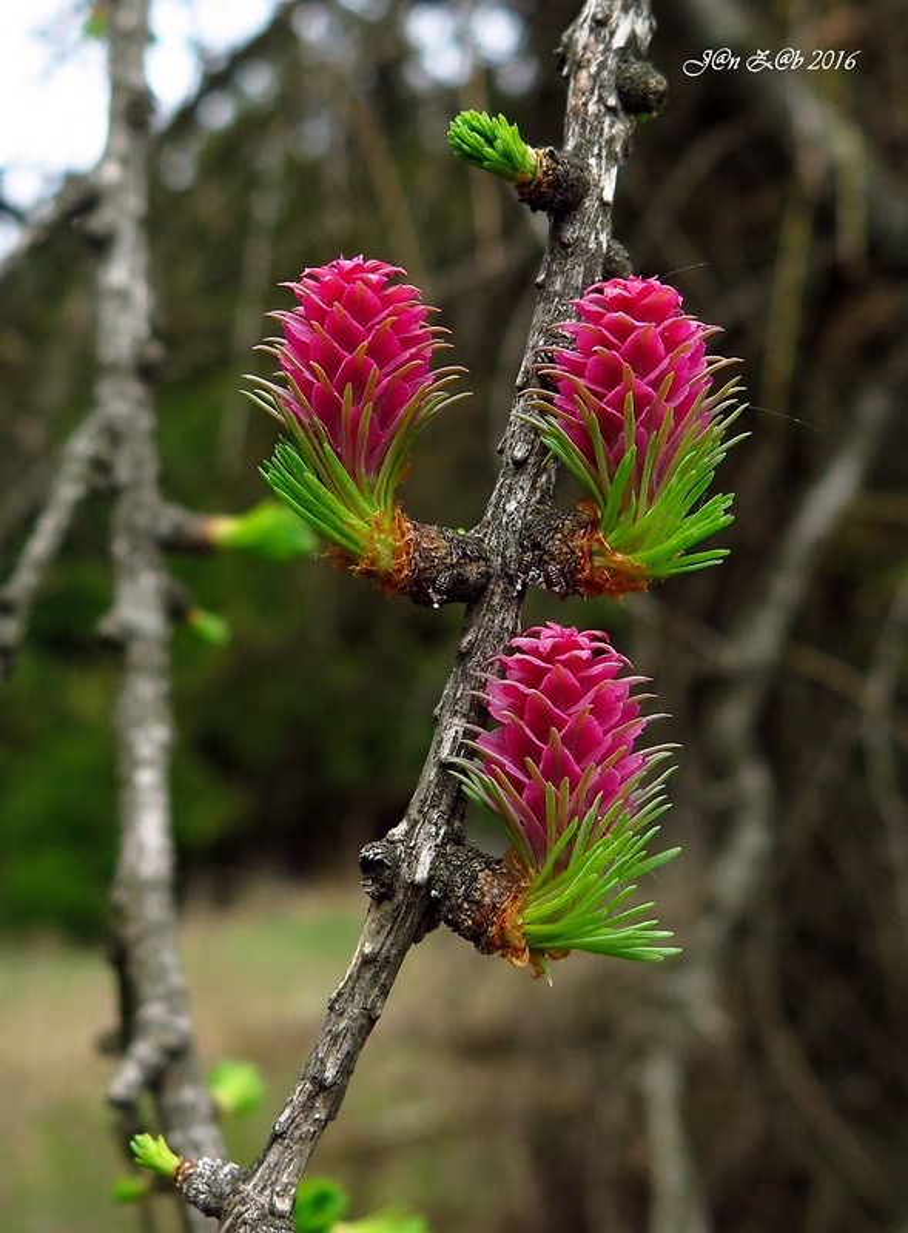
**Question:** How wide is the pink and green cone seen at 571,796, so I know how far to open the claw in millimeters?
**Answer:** ~11 millimetres

